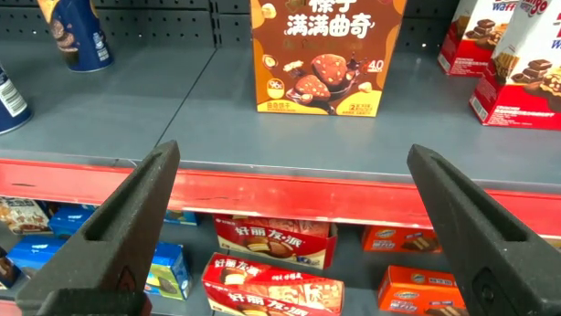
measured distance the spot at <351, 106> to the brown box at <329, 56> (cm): 7
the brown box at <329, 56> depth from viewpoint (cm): 29
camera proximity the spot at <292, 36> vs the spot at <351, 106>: spot at <292, 36>
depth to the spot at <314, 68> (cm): 30
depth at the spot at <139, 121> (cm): 33
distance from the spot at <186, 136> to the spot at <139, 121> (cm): 7
